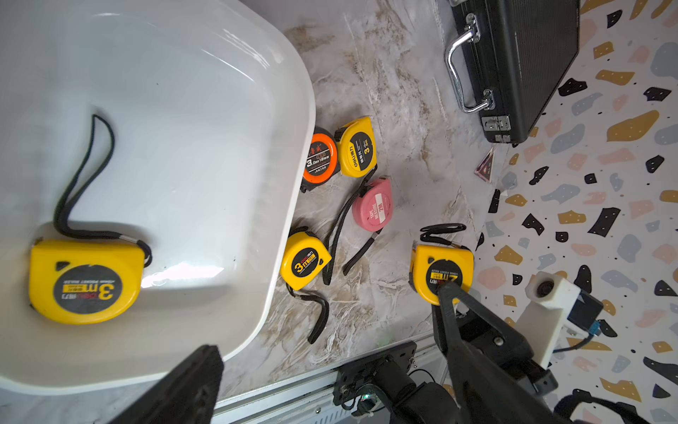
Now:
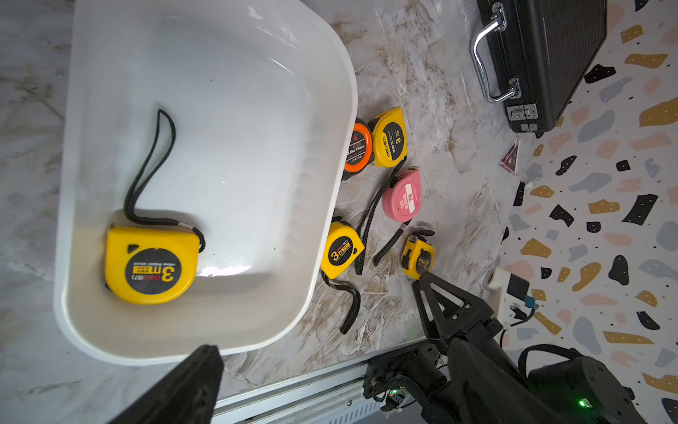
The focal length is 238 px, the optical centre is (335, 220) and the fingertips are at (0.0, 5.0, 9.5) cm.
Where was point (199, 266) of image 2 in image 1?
[145, 281]
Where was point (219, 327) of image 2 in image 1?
[171, 344]
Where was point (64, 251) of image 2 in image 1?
out of view
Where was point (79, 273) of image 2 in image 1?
out of view
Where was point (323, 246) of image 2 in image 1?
[282, 257]
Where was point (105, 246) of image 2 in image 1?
[29, 263]
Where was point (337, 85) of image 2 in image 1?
[294, 94]
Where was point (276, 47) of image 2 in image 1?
[229, 50]
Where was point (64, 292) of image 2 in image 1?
out of view
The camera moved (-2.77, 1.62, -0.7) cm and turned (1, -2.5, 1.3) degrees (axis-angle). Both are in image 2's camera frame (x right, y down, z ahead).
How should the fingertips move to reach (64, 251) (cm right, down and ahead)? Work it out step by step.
In image 1: out of view, so can't triangulate
Estimated depth ~ 13.5 cm
Right of the camera ~ -15.4 cm
Down from the camera ~ 1.6 cm
From the fingertips = (right, down, depth) - fingertips = (-15.4, 1.6, 13.5) - (0.0, 5.0, 9.5) = (-15.4, -3.4, 4.0) cm
Between the fingers? no
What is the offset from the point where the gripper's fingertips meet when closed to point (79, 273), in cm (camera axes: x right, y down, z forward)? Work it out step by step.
In image 1: out of view, so can't triangulate
Estimated depth ~ 15.3 cm
Right of the camera ~ -16.5 cm
Down from the camera ~ 3.1 cm
From the fingertips = (right, down, depth) - fingertips = (-16.5, 3.1, 15.3) - (0.0, 5.0, 9.5) = (-16.5, -1.9, 5.8) cm
Between the fingers? no
